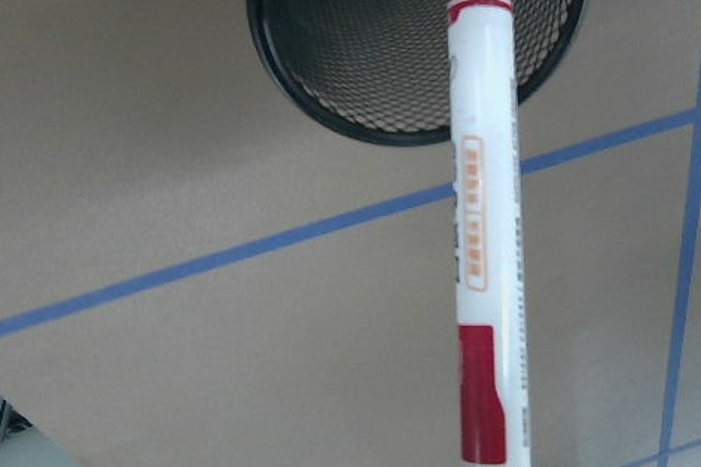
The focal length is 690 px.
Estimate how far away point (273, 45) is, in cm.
18.9
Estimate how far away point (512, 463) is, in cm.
13.3
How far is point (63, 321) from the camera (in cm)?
36.6
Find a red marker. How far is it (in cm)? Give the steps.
Position in the image: (491, 301)
Endpoints: (457, 247), (520, 245)
Size in the image = sqrt((520 - 457)**2 + (247 - 245)**2) = 63 px
True size ~ 1.3 cm
Distance from the camera = focal length * true size / size in the image = 690 * 1.3 / 63 = 14.2 cm
